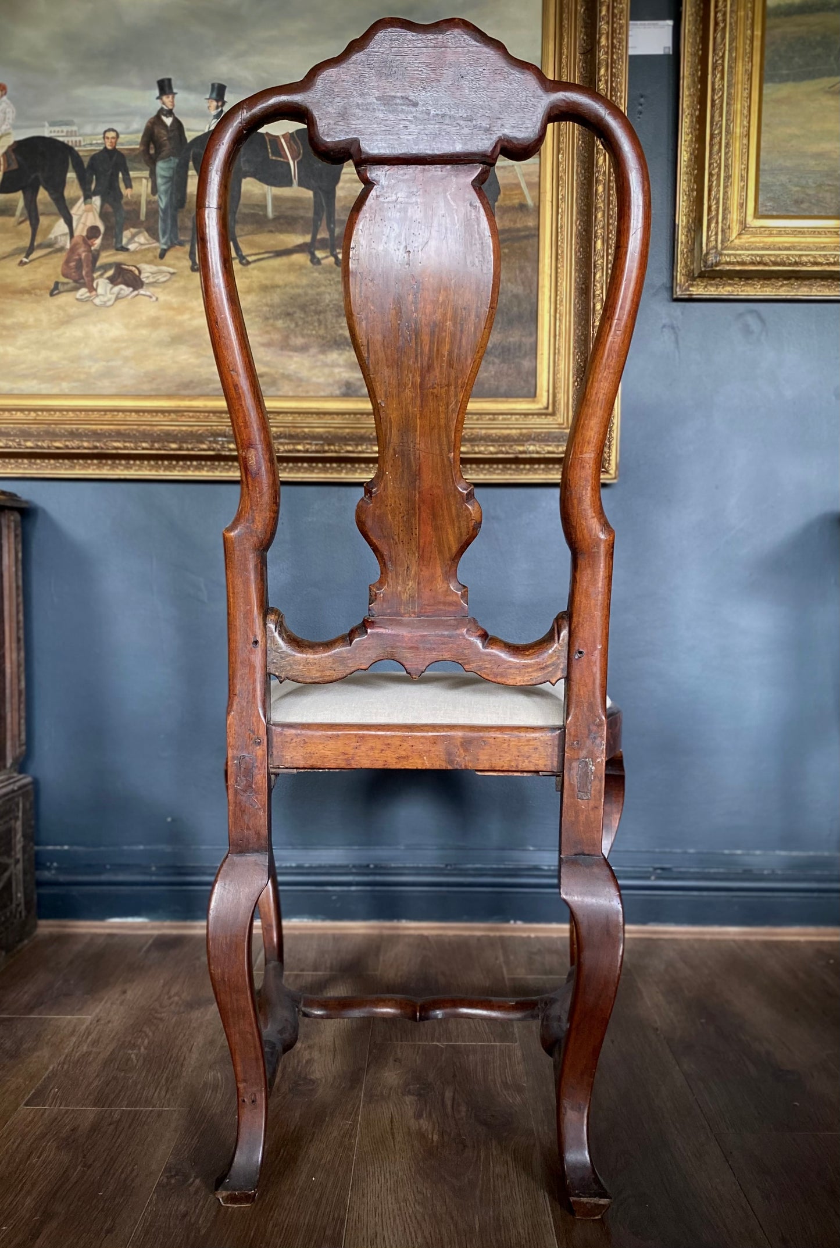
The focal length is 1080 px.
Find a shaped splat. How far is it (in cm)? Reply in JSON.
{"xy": [418, 371], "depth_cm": 100.5}
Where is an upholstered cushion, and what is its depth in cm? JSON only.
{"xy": [416, 702], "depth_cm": 107.5}
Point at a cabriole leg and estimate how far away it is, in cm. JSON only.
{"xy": [586, 1020], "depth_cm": 104.5}
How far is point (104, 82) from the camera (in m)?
1.605
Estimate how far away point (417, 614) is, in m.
1.044
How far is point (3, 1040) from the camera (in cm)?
136.5
